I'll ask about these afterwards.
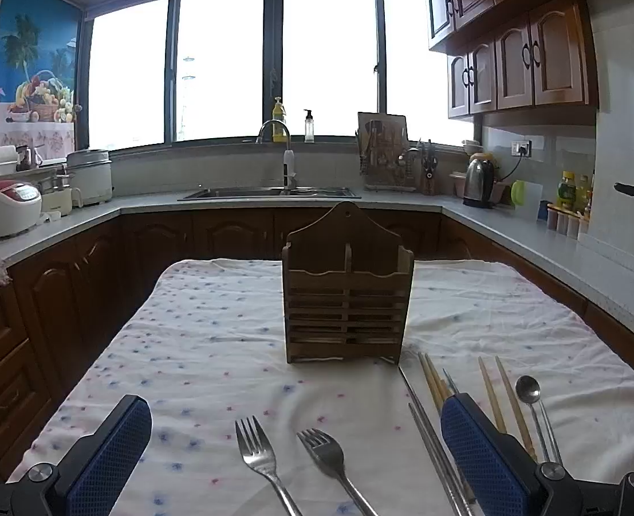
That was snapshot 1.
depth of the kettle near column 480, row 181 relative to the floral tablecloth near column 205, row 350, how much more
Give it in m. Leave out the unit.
1.040

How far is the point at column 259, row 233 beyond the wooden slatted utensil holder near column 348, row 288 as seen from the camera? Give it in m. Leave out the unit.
1.084

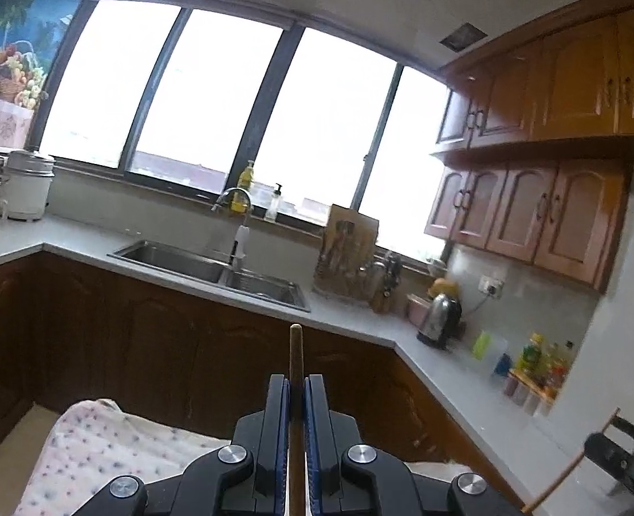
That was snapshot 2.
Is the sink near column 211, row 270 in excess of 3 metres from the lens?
no

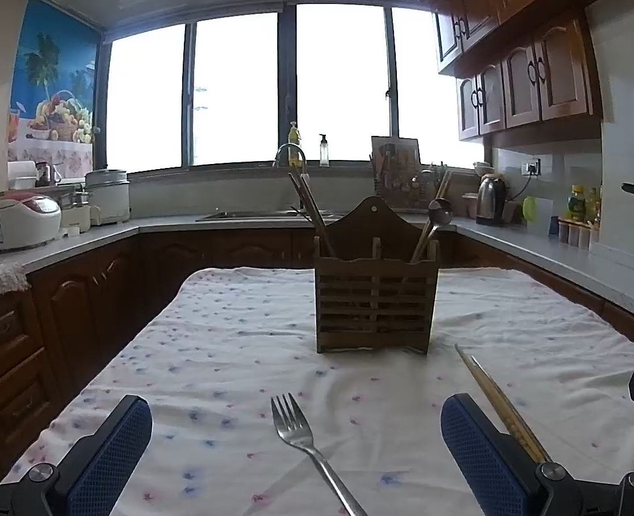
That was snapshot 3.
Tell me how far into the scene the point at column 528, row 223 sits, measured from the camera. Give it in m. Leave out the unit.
1.319

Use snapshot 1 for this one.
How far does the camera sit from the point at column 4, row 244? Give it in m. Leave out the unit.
0.852

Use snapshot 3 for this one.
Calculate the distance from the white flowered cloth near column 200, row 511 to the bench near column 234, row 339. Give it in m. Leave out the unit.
0.290

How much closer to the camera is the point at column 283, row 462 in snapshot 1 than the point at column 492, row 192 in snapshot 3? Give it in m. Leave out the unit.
1.225

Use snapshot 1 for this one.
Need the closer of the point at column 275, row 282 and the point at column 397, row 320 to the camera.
point at column 397, row 320

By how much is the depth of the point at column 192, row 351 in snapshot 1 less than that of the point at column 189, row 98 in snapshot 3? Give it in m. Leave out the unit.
1.622

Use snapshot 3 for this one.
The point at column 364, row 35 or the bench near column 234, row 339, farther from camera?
point at column 364, row 35

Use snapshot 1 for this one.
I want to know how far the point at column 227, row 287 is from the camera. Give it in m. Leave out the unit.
0.635

